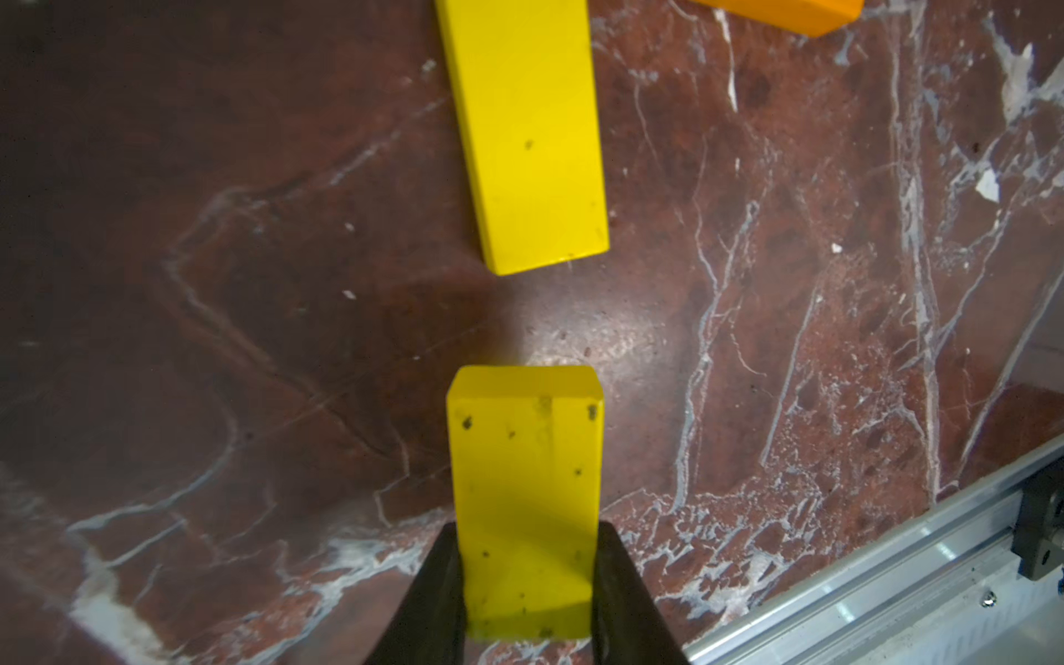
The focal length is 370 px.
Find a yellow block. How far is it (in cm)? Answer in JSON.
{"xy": [522, 414], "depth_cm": 7.0}
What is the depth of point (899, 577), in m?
0.198
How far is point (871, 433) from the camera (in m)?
0.164
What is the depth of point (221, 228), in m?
0.083
